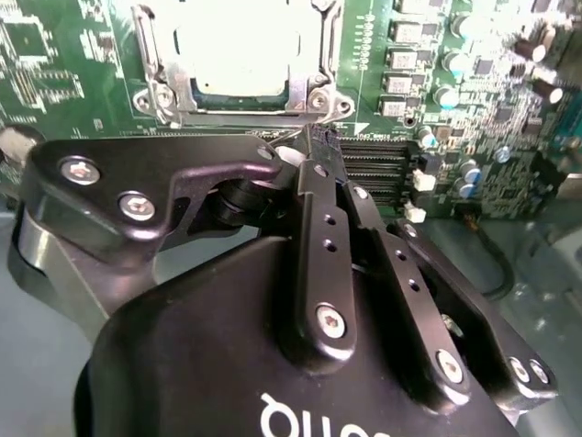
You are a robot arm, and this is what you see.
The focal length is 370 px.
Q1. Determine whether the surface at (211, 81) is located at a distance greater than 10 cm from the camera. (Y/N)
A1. Y

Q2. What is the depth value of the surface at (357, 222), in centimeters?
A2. 11.7 cm

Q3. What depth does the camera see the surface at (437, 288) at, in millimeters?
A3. 113 mm

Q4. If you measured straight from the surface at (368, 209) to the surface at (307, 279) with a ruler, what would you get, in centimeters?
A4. 6.1 cm

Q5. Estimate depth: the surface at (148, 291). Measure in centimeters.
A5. 6.8 cm

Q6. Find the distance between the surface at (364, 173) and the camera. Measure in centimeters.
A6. 18.8 cm

